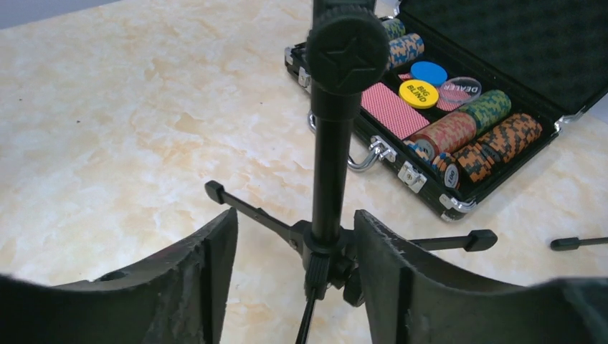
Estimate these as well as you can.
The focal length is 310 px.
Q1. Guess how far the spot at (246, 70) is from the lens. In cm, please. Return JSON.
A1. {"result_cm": 43.7}

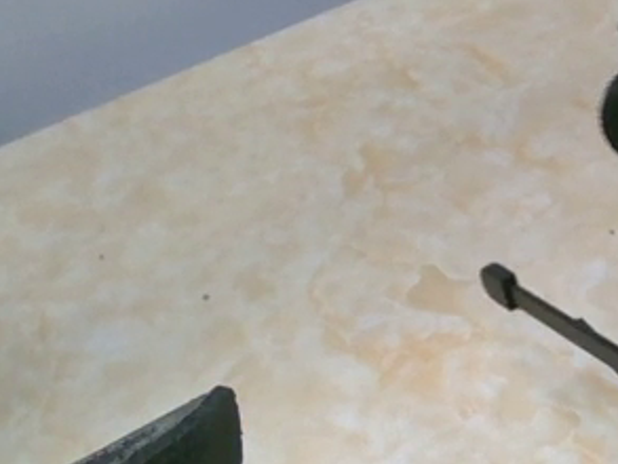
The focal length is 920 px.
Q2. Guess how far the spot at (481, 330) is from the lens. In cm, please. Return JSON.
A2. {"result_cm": 42.3}

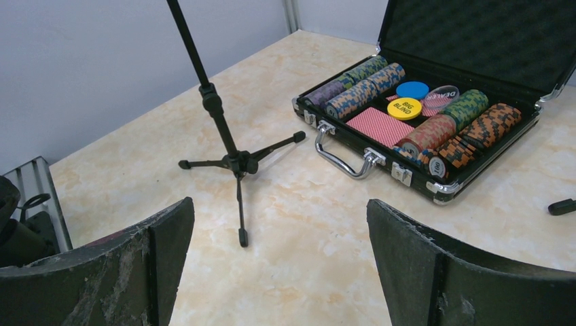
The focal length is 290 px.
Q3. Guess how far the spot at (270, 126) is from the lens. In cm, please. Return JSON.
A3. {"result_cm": 53.3}

